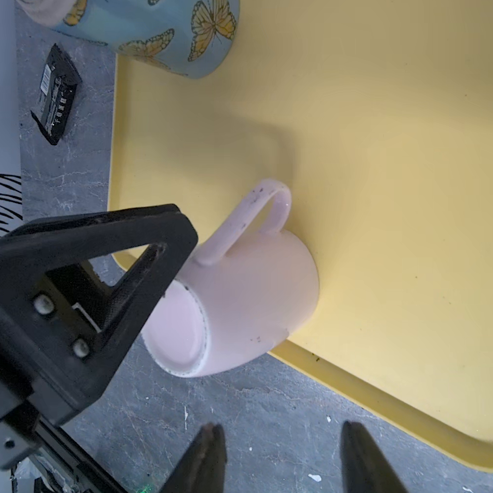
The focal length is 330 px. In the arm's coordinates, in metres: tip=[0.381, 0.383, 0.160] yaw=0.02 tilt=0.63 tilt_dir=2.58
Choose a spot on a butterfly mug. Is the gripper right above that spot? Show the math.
Butterfly mug: at (154, 15)
Spot straight below the gripper: (390, 306)
Gap right in the picture ≈ -0.126 m
Gap up in the picture ≈ 0.166 m
Picture right, in the arm's axes = (cos(yaw), sin(yaw)) = (cos(0.02), sin(0.02)) = (1.000, 0.020)
Picture up, in the arm's axes = (-sin(yaw), cos(yaw)) = (-0.020, 1.000)
Move = gap right * picture right + gap up * picture up = -0.126 * (1.000, 0.020) + 0.166 * (-0.020, 1.000) = (-0.129, 0.163) m
New position = tip + move = (0.381, 0.383) + (-0.129, 0.163) = (0.252, 0.546) m
Length of the move = sqrt((-0.129)^2 + 0.163^2) = 0.208 m
Lined up (within 0.02 m)? 0.208 >= 0.02, so no
